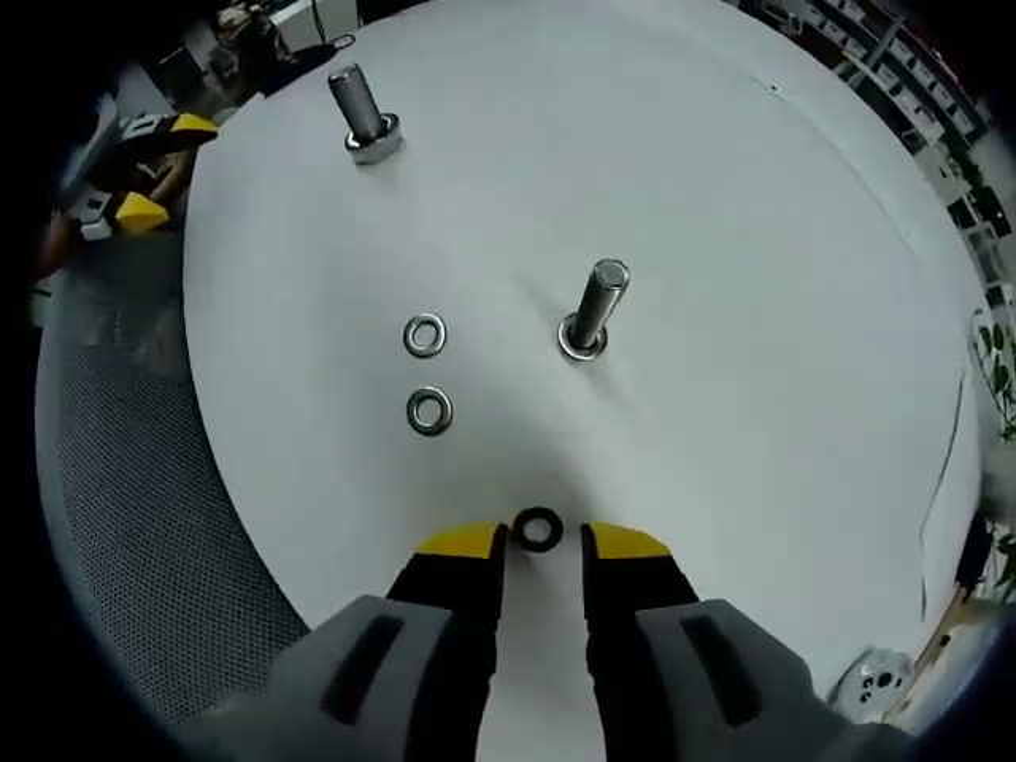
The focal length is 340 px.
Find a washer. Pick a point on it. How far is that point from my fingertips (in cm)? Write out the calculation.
Where the fingertips would meet: pixel (556, 516), depth ≈ 12.8 cm
Washer: pixel (429, 392), depth ≈ 13.1 cm
Forward = object depth - fingertip depth = 13.1 - 12.8 = 0.3 cm
Right of the fingertips ≈ -5.1 cm
Down from the fingertips ≈ -5.0 cm
Distance = sqrt(forward^2 + right^2 + down^2) = sqrt(0.3^2 + (-5.1)^2 + (-5.0)^2) = 7.1 cm
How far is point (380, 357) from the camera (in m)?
0.135
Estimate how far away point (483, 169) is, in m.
0.152
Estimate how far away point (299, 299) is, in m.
0.142
